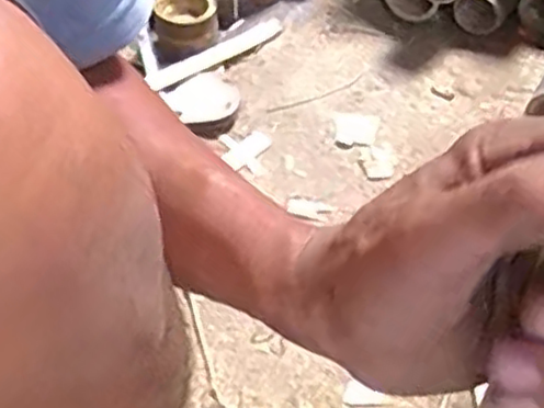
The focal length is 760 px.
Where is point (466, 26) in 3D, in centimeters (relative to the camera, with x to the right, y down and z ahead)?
(24.5, -22.3, 95.9)

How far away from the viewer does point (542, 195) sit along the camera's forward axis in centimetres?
19.3

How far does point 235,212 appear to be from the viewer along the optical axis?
0.30m

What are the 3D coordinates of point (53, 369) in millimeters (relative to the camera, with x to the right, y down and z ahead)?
(-46, 34, 160)

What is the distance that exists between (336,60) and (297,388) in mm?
430

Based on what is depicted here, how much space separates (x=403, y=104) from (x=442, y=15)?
6.02 inches

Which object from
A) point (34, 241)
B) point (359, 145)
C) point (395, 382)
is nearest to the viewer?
point (34, 241)

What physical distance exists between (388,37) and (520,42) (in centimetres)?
16.3

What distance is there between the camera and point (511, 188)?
19.8cm

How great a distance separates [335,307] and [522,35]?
0.80 meters

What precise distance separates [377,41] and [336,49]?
56mm

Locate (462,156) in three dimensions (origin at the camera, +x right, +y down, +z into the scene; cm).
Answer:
(5.9, -1.5, 23.9)

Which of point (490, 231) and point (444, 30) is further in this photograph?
point (444, 30)

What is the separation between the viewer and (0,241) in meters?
0.14

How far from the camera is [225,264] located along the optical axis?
0.29 meters

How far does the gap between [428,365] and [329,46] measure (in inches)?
28.75

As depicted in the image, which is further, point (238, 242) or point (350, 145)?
point (350, 145)

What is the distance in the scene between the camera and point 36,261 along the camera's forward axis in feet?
0.47

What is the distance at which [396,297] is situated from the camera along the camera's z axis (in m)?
0.23

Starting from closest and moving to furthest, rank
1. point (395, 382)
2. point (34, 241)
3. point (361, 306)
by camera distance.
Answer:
1. point (34, 241)
2. point (361, 306)
3. point (395, 382)

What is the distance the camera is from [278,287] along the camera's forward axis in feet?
0.90

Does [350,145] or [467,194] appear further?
[350,145]

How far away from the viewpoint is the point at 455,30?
967 millimetres
